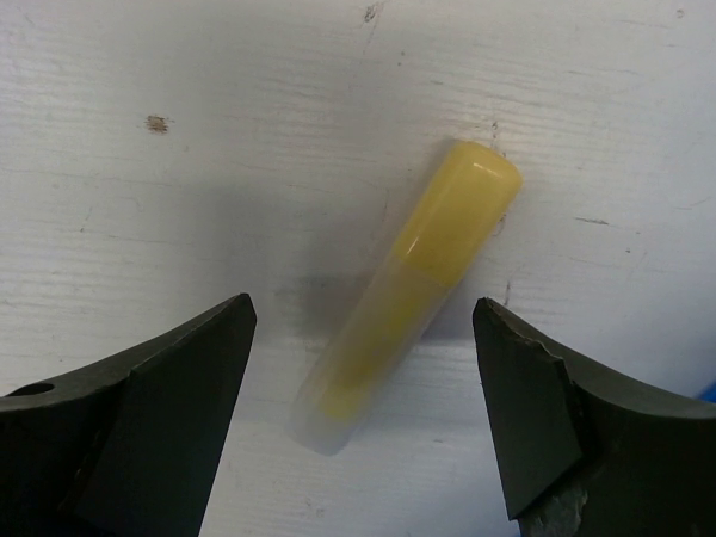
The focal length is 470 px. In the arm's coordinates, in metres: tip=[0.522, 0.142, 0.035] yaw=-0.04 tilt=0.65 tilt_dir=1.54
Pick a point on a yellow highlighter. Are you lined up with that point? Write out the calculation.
Yellow highlighter: pixel (412, 288)
Going straight down, the gripper lands at: (362, 308)
Error right in the image ≈ 0.015 m
Error up in the image ≈ 0.009 m
Image right, in the arm's axes = (cos(yaw), sin(yaw)) = (cos(-0.04), sin(-0.04)) = (0.999, -0.040)
Image up, in the arm's axes = (-sin(yaw), cos(yaw)) = (0.040, 0.999)
Move = error right × image right + error up × image up = 0.015 × (0.999, -0.040) + 0.009 × (0.040, 0.999) = (0.015, 0.008) m
Target = tip + move = (0.522, 0.142) + (0.015, 0.008) = (0.537, 0.150) m
Length of the move = √(0.015² + 0.008²) = 0.017 m
Lined up (within 0.02 m)? 0.017 < 0.02, so yes
